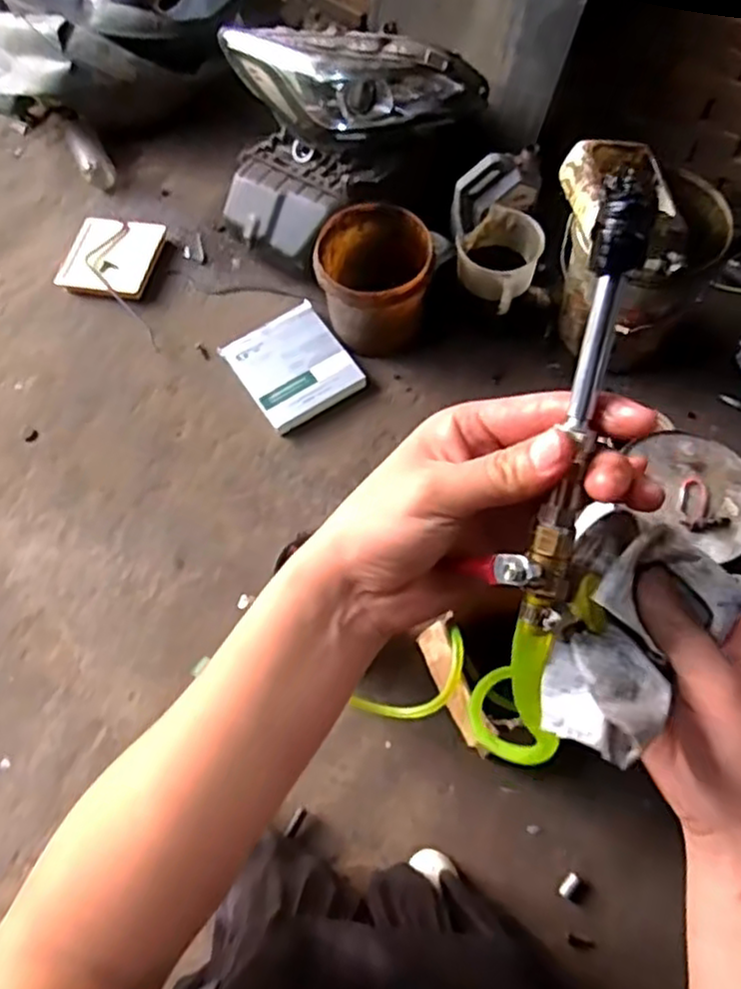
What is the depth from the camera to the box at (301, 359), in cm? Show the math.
Edge pixels: (249, 396), (340, 343)
Actual size across the view ≈ 25.7 cm
Apparent size = √((340 − 249)² + (396 − 343)²) = 105 px
Focal length ≈ 710 px
Depth = focal length × actual size ÷ apparent size = 710 × 25.7 ÷ 105 = 173.8 cm
